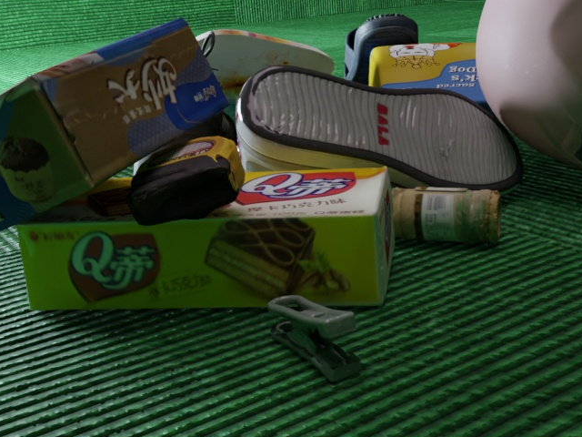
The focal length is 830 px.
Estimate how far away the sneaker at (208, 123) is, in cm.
83.9
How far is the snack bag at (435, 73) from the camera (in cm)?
92.5
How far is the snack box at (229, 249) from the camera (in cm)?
56.0
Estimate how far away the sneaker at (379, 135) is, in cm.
70.0
